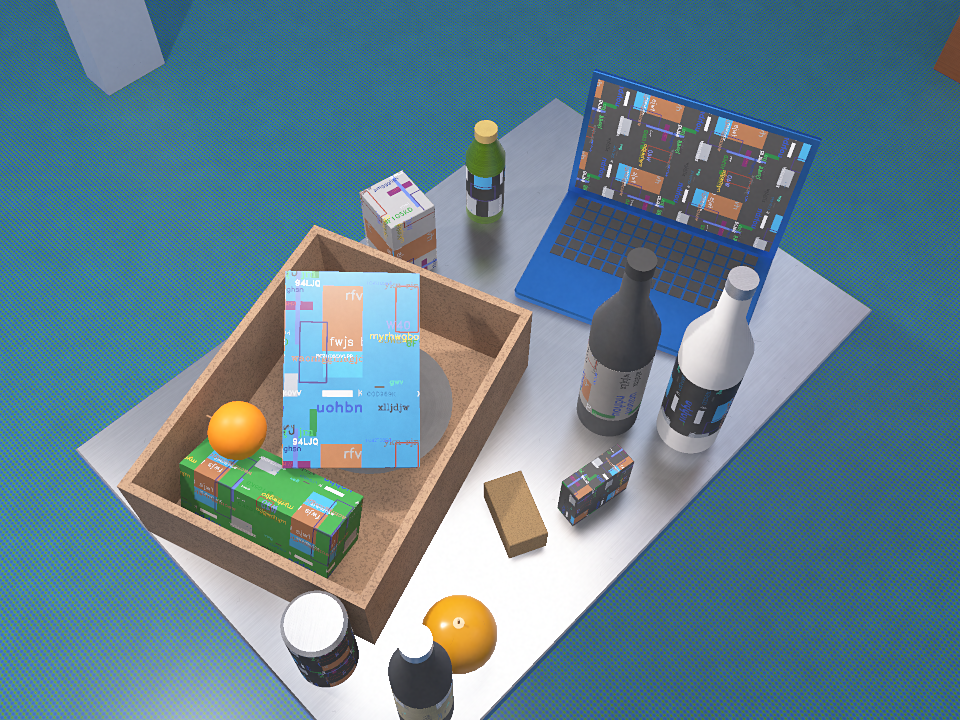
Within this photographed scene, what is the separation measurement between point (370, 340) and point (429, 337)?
179 millimetres

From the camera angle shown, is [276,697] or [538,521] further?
[276,697]

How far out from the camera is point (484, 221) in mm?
1386

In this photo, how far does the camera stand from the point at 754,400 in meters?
1.238

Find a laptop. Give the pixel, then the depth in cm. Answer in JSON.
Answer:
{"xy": [666, 203], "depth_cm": 135.9}

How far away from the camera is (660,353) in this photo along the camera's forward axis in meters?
1.275

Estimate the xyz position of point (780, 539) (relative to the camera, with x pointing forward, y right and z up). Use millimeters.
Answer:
(2024, 618, -369)

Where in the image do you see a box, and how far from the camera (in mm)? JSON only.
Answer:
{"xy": [273, 505], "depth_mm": 1056}

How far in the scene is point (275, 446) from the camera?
47.06 inches

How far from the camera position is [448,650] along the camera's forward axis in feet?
3.282

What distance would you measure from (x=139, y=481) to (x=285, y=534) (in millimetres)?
166

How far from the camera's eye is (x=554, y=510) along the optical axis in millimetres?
1156

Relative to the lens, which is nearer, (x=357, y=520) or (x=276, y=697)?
(x=357, y=520)

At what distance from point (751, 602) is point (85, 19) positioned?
6.963 ft

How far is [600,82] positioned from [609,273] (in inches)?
9.87

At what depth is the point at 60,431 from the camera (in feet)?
7.045

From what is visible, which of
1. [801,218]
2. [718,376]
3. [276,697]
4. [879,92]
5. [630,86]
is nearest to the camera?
[718,376]

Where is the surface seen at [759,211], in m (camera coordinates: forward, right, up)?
(1.310, 0.372, 0.198)

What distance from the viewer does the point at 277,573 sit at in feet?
3.331
